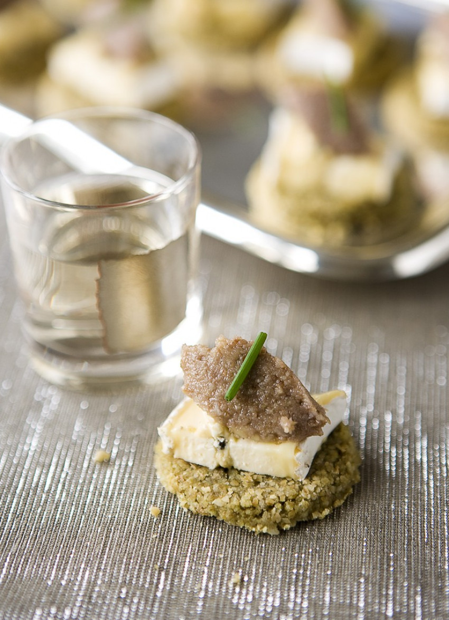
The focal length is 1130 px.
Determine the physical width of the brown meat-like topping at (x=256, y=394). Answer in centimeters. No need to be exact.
Around 2 centimeters, I'd say.

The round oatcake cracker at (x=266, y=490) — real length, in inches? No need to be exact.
My estimate is 2 inches.

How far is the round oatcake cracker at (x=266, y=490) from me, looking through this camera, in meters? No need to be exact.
The camera is 0.28 meters from the round oatcake cracker at (x=266, y=490).

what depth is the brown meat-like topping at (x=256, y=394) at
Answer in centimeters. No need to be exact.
About 28 centimeters.

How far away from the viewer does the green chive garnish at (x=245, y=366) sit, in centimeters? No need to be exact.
Close to 27 centimeters.

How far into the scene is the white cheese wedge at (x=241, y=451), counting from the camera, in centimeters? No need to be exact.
About 28 centimeters.

